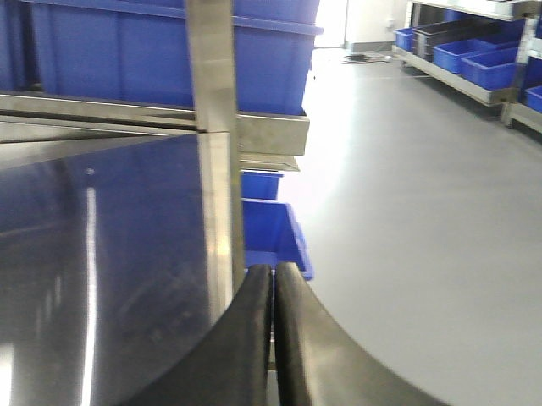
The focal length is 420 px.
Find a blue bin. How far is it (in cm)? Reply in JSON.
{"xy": [492, 69], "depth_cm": 287.3}
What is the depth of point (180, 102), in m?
0.75
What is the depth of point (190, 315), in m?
0.32
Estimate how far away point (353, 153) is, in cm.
260.2
